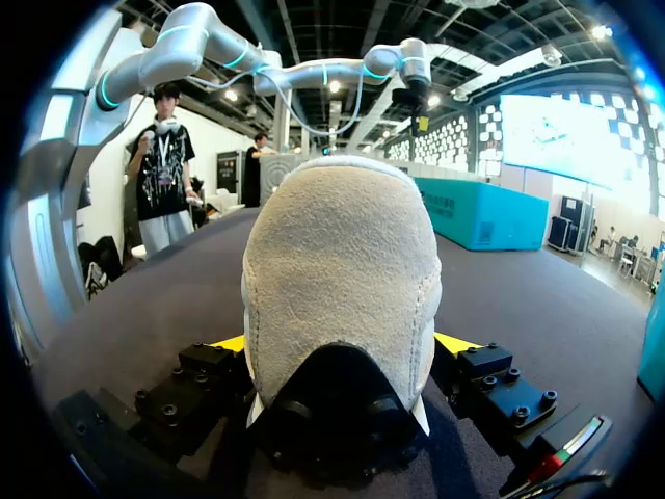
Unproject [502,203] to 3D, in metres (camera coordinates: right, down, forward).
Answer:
(0.327, -0.110, 0.367)

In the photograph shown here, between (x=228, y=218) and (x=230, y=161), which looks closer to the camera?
(x=228, y=218)

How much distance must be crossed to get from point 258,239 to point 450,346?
91 mm

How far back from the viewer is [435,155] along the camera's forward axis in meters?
6.150

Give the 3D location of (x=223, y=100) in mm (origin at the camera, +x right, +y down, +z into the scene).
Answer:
(-3435, -4332, 4234)

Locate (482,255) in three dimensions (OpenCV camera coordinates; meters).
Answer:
(0.267, -0.001, 0.373)

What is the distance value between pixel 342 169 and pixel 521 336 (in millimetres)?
216

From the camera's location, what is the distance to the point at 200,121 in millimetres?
3165

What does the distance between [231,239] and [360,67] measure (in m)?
0.681

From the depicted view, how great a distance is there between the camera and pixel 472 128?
483.7 cm

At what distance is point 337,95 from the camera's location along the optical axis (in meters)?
5.212

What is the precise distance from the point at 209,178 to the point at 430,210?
489.5cm

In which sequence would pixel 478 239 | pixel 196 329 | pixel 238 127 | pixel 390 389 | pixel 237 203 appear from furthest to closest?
pixel 238 127, pixel 237 203, pixel 478 239, pixel 196 329, pixel 390 389

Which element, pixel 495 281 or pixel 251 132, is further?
pixel 251 132

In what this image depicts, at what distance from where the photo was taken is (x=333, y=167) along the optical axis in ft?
0.203

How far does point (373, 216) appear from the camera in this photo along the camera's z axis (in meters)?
0.060

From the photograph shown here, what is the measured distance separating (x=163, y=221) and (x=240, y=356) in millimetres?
1488

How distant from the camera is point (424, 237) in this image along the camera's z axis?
6.3 cm

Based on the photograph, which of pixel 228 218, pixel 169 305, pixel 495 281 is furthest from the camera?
pixel 228 218

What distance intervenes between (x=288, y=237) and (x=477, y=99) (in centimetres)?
731.7

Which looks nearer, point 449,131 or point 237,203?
point 237,203

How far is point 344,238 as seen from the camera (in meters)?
0.060

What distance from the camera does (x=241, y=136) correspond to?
487.9 centimetres
